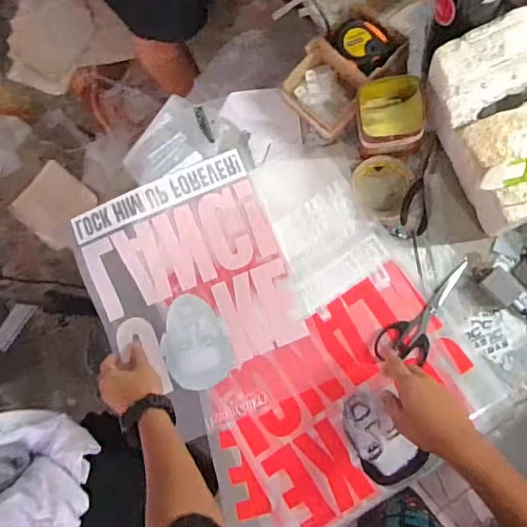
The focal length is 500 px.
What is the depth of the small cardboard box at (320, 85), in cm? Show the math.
Edges: (294, 68), (353, 117)
Real span parallel to the image plane ≈ 11.3 cm
Span in pixels = √((353 - 294)² + (117 - 68)²) = 77 px
Distance from the camera = focal length · real span / span in pixels = 500 · 11.3 / 77 = 73.4 cm
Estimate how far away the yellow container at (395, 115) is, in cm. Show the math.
Edges: (391, 75), (390, 153)
Real span parallel to the image plane ≈ 11.2 cm
Span in pixels = √((391 - 390)² + (153 - 75)²) = 78 px
Distance from the camera = focal length · real span / span in pixels = 500 · 11.2 / 78 = 71.8 cm
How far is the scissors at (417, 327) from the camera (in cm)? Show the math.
Edges: (466, 257), (418, 365)
Real span parallel to the image plane ≈ 16.7 cm
Span in pixels = √((466 - 418)² + (365 - 257)²) = 118 px
Distance from the camera = focal length · real span / span in pixels = 500 · 16.7 / 118 = 70.8 cm
